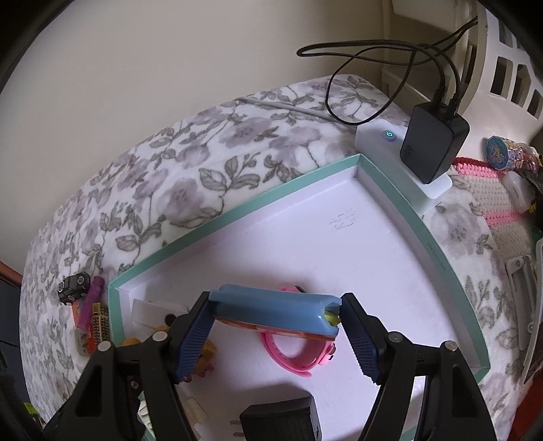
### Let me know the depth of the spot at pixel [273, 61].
280 millimetres.

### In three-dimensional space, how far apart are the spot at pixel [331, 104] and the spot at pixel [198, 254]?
281 millimetres.

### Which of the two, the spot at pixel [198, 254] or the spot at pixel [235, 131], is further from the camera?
The spot at pixel [235, 131].

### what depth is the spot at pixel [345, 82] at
290 millimetres.

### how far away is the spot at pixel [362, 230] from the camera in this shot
173 millimetres.

